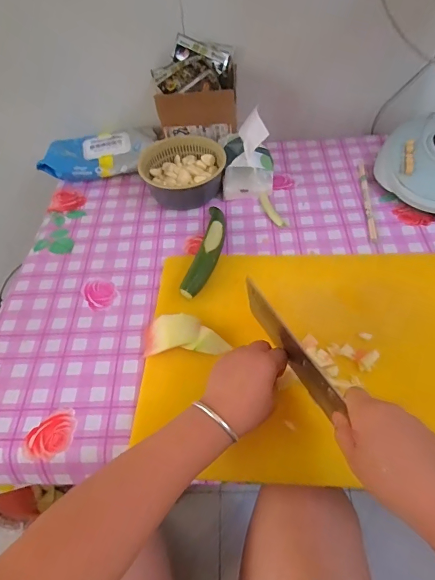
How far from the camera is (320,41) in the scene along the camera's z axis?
0.764 meters

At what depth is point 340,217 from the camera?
0.678 meters

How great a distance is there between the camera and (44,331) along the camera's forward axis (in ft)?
1.905

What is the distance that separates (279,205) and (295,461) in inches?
17.17

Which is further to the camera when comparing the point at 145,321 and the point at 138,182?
the point at 138,182

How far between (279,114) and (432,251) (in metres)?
0.458

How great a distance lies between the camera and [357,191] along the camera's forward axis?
714 millimetres

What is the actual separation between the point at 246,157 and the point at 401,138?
0.292 m

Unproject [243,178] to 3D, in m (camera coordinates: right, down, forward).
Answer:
(0.047, -0.202, 0.699)

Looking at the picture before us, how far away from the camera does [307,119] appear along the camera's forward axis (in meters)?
0.855

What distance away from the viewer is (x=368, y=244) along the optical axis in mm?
633

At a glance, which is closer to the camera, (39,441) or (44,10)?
(39,441)

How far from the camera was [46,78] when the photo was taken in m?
1.134

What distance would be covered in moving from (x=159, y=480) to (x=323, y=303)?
34.5 cm

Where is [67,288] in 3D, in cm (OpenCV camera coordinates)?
(-24.4, -0.3, 63.0)

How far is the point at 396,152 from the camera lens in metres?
0.700

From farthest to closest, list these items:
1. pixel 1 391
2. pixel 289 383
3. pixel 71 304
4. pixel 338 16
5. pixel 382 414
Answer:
pixel 338 16, pixel 71 304, pixel 1 391, pixel 289 383, pixel 382 414

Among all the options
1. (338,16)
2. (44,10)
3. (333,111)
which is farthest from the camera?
(44,10)

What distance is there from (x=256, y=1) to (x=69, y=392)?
0.758 m

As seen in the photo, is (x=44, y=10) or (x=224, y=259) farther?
(x=44, y=10)

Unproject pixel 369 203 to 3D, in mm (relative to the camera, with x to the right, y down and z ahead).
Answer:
(271, -155, 689)

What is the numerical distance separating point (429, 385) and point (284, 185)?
16.91 inches

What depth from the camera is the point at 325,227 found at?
666 mm
